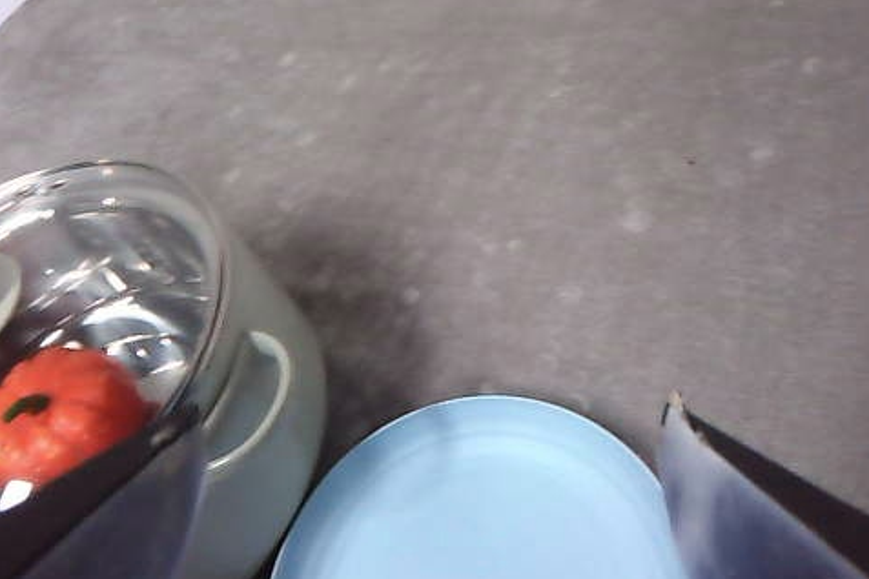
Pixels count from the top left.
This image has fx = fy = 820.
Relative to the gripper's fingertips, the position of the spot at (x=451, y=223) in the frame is higher.
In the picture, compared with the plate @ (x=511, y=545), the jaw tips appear higher.
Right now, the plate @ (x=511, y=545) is 11.4in from the gripper tips.
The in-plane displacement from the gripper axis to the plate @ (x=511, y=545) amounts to 1.5in to the right and 7.8in down.
